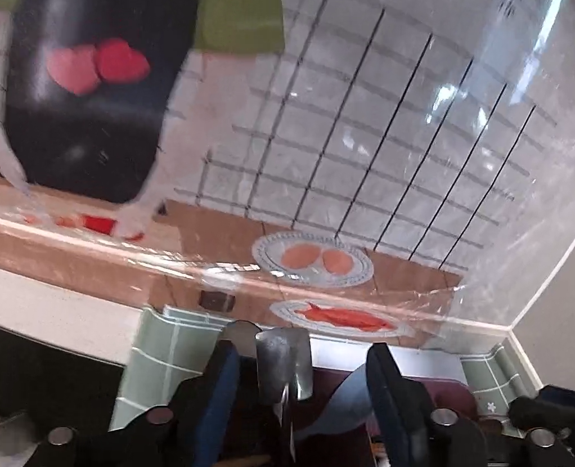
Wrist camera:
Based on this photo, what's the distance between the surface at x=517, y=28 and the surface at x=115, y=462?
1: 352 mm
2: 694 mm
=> 1
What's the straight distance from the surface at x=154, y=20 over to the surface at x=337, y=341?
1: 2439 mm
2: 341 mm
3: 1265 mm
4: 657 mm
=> 2
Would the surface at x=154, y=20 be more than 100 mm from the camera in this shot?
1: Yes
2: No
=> 1
